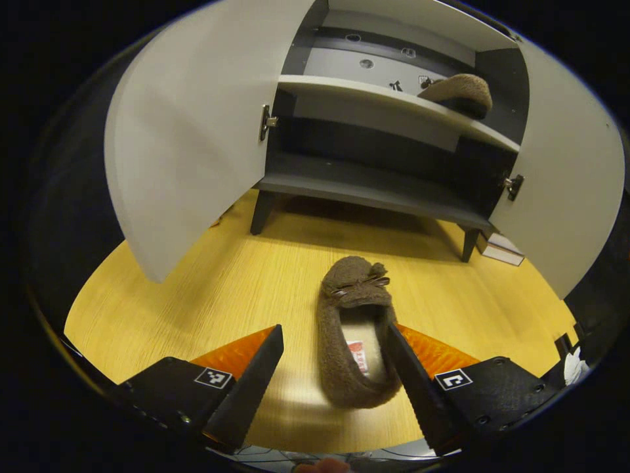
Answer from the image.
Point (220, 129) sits 15.5 cm from the camera.
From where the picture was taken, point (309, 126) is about 44.9 cm away.
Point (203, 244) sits 32.5 cm from the camera.
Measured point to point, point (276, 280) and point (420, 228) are 37.5 cm apart.
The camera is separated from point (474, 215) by 32.0 cm.
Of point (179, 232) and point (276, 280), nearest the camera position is point (179, 232).
